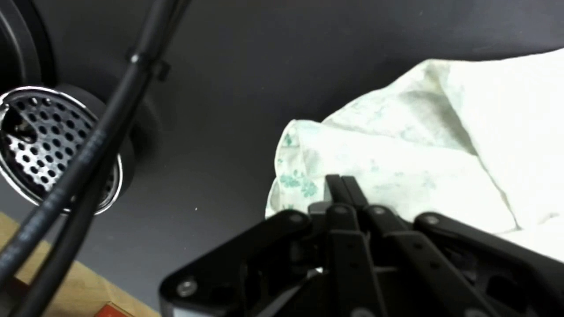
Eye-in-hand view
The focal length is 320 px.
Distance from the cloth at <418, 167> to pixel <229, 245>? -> 14.0 cm
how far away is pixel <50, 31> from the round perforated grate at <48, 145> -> 7.3 cm
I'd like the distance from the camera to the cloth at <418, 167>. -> 19.9 cm
